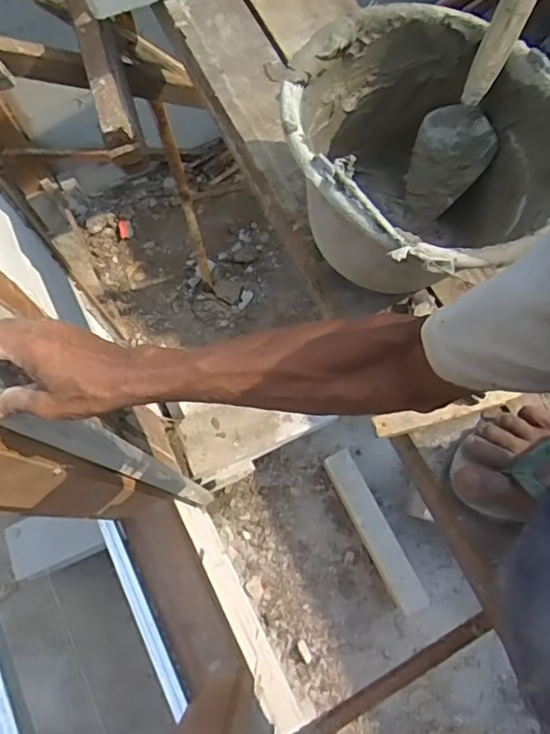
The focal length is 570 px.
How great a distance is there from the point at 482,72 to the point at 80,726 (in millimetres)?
2733

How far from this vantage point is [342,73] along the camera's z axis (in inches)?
23.58

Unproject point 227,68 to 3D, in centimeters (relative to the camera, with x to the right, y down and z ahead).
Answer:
(-6.7, -42.7, 77.1)

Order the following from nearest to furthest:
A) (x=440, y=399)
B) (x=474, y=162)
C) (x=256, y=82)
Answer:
1. (x=440, y=399)
2. (x=474, y=162)
3. (x=256, y=82)

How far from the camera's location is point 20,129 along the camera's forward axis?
232.9 cm

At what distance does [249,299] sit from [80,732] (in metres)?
1.924

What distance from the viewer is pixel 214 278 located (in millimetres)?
2793

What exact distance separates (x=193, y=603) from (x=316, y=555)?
4.009 feet

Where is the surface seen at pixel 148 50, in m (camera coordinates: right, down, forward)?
(-0.307, -0.767, 1.293)

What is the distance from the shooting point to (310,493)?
2539mm

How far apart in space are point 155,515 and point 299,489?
115.7 cm

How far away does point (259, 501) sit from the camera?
8.284 feet

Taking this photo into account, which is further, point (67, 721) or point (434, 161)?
point (67, 721)

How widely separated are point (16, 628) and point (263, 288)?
181.0 centimetres

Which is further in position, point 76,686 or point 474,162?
point 76,686

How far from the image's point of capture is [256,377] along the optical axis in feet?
1.582

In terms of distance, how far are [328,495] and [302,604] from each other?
447mm

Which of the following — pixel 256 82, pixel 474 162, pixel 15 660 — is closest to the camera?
pixel 474 162

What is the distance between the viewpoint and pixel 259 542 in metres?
2.532

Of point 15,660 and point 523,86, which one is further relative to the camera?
point 15,660

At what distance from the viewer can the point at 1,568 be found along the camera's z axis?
2.455 metres

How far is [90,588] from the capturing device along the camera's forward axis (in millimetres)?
2655

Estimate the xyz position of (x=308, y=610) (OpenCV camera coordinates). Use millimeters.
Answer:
(133, 988, 2484)
